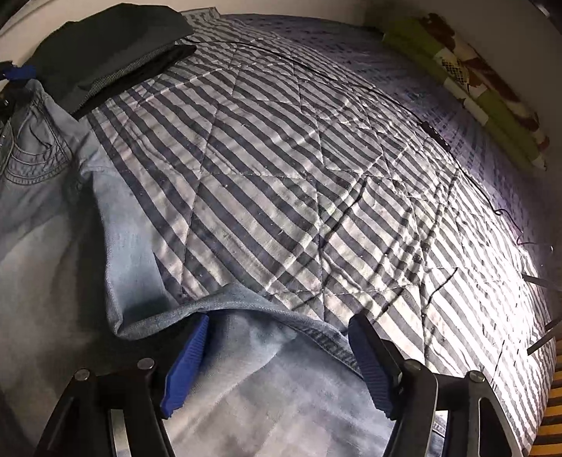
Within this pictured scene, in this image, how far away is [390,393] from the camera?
60mm

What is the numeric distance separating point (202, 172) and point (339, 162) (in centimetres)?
13.6

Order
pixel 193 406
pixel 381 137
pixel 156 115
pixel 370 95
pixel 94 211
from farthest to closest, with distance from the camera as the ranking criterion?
pixel 370 95
pixel 381 137
pixel 156 115
pixel 94 211
pixel 193 406

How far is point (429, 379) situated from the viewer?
0.184 feet

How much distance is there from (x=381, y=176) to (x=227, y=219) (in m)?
0.173

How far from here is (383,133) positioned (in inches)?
11.60

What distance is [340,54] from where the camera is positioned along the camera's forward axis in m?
0.458

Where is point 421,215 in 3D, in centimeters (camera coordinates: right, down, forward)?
(15.8, -1.9, 23.5)

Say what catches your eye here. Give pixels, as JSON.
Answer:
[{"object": "dark garment", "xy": [111, 43]}, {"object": "jeans", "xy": [26, 256]}, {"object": "thin cable", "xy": [432, 129]}]

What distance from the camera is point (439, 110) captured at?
0.472 meters

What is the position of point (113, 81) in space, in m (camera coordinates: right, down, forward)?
(-0.215, -0.201, 0.209)

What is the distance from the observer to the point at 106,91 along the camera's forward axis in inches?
8.33

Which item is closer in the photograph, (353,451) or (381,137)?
(353,451)

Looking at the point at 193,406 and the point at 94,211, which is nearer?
the point at 193,406

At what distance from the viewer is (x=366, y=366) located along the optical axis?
0.267 feet

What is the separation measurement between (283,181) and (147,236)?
0.122 metres

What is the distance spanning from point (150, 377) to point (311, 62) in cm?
48.9

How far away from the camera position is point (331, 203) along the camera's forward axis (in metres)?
0.208
